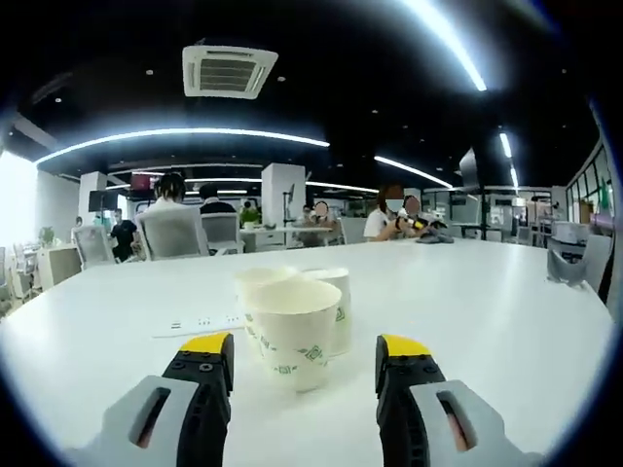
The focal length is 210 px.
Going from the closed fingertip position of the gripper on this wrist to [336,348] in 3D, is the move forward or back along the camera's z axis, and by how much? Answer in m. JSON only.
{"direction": "forward", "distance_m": 0.066}

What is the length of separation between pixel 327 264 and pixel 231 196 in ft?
17.293

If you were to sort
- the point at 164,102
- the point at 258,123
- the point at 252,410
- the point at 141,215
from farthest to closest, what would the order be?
the point at 258,123, the point at 164,102, the point at 141,215, the point at 252,410

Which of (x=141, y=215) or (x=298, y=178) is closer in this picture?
(x=141, y=215)

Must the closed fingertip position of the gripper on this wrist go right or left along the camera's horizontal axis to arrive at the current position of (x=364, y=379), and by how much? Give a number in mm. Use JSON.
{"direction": "right", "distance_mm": 52}

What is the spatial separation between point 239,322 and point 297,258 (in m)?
0.472

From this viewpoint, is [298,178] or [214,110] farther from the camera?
[298,178]

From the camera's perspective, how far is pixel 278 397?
134 millimetres

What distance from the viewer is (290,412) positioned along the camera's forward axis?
0.118 metres

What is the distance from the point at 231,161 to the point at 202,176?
1.017m

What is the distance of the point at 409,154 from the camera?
4.064m

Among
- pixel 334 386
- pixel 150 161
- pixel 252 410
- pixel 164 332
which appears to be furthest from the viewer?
pixel 150 161

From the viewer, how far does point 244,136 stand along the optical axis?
3.556 metres

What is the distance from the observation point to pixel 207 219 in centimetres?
168.9

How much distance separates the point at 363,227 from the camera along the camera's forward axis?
169.9cm

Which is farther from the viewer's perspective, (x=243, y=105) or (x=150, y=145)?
(x=150, y=145)

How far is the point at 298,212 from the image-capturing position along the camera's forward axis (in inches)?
198.51

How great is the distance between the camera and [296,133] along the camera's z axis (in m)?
3.461

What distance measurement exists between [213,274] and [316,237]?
2.984 m

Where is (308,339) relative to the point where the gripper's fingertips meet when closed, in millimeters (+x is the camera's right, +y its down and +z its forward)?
(2, 13, 2)

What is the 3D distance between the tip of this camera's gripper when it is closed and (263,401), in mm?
85

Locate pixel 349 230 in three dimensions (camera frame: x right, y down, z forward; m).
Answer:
(0.334, -0.109, 1.670)

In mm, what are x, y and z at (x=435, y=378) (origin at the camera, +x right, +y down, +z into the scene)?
(55, 59, 62)

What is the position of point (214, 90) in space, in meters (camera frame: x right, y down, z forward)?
(-1.086, -1.752, 1.700)

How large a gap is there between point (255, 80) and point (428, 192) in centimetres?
486.5

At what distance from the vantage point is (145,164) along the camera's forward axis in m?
3.958

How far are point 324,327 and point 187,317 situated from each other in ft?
0.801
